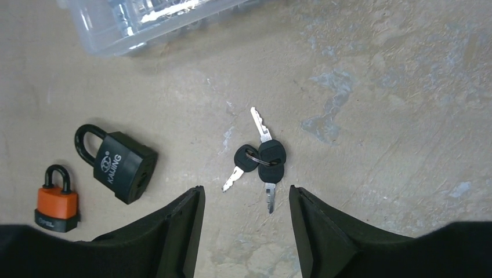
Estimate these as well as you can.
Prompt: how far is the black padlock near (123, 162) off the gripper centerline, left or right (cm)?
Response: left: 11.3

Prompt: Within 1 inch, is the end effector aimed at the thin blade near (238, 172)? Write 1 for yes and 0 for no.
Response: 0

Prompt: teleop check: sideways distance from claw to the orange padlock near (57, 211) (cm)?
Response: left: 20.9

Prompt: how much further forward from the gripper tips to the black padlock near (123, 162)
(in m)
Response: 0.061

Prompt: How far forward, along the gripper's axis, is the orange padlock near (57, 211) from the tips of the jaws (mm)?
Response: 50

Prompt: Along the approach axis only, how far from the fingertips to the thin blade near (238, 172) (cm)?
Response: 5.6

